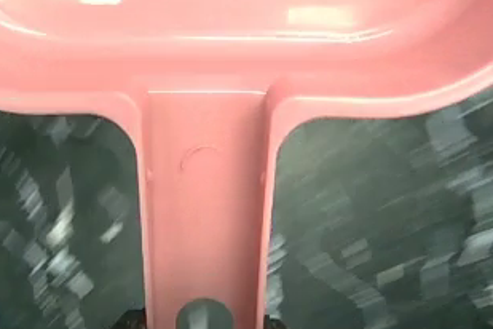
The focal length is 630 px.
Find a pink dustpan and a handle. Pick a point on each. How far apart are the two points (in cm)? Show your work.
Pink dustpan: at (212, 10), depth ≈ 11.8 cm
Handle: at (205, 163), depth ≈ 11.5 cm
Gap across the image ≈ 2.9 cm
Depth gap = 11.8 - 11.5 = 0.3 cm
Straight-line distance = √(gap across the image² + depth gap²) = √(2.9² + 0.3²) = 2.9 cm
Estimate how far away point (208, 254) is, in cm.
12.6
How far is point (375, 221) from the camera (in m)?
0.36
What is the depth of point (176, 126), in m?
0.11
